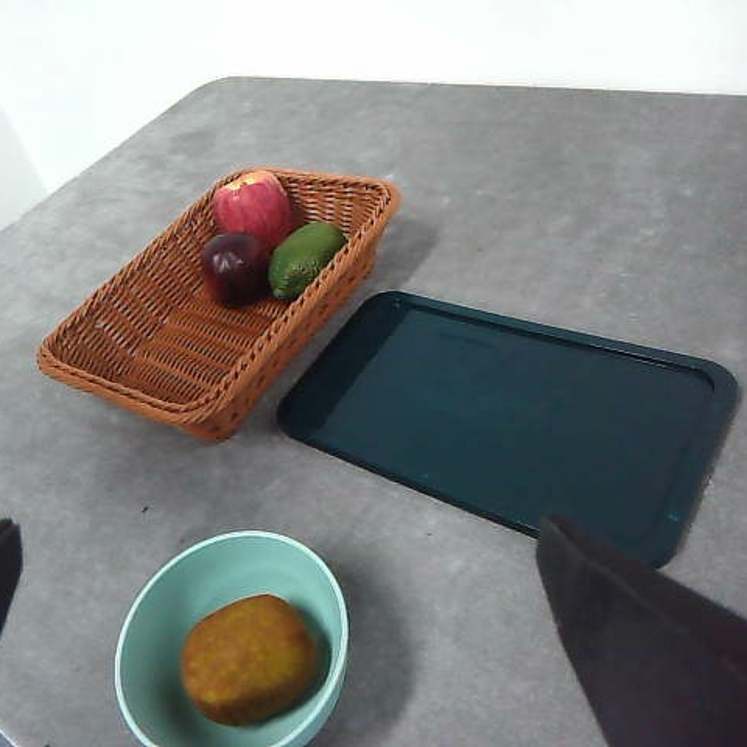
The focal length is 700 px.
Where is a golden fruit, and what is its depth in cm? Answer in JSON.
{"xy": [252, 659], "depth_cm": 34.5}
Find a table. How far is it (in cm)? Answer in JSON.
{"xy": [3, 438], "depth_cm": 58.3}
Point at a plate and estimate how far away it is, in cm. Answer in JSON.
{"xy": [515, 422], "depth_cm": 45.7}
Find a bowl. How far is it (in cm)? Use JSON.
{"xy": [159, 624], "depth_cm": 37.5}
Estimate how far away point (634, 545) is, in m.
0.380
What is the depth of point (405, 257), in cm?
61.7
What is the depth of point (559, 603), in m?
0.113
